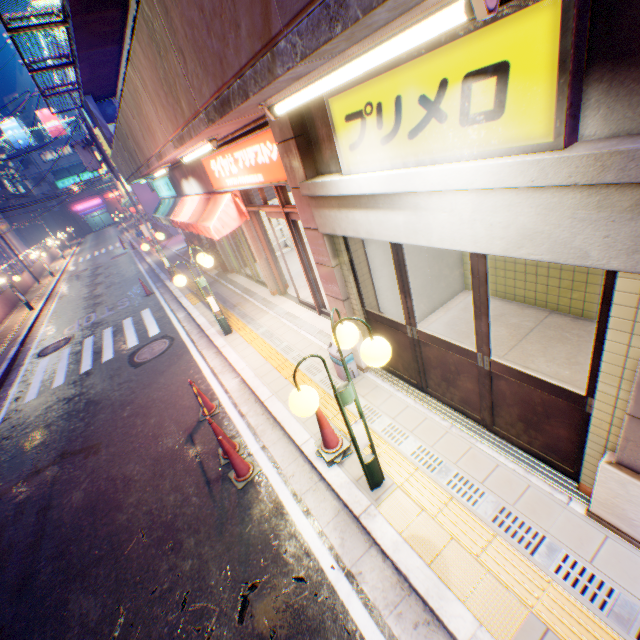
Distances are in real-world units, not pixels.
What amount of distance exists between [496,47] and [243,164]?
15.4 ft

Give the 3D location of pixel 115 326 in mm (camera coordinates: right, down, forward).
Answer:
(-7983, 254, 12492)

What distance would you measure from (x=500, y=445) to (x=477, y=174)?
3216mm

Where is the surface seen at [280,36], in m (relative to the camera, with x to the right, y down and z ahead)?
(-0.24, -1.71, 1.93)

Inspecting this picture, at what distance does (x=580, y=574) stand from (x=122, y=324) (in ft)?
46.0

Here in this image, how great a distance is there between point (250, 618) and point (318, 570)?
2.71 ft

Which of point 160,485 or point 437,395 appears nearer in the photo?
point 437,395

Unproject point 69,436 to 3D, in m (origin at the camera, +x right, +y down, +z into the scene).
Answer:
(-5.61, 2.61, 7.17)

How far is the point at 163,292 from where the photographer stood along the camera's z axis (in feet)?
47.2

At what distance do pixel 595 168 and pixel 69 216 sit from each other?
79273 mm

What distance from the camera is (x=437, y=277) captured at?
20.9 ft

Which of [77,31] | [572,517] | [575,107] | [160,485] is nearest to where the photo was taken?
[575,107]

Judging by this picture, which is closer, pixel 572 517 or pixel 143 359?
pixel 572 517

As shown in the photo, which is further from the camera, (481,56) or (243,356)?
(243,356)

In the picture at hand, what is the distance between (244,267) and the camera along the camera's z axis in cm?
1193

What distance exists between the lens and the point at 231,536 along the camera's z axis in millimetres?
4180

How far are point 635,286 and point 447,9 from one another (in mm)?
1932

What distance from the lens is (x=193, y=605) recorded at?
3.64m

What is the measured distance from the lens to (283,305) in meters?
9.07

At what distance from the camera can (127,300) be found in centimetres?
1509

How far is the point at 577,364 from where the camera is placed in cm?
455

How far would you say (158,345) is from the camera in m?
9.83

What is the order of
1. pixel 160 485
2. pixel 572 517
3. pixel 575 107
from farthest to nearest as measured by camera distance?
pixel 160 485 → pixel 572 517 → pixel 575 107
